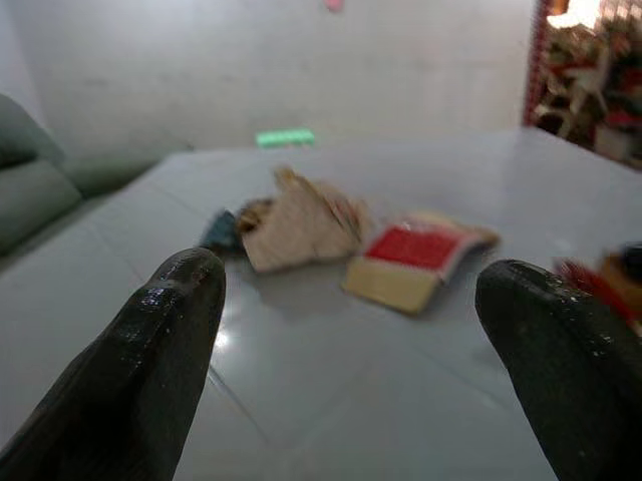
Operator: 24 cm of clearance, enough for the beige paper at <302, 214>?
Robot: Yep
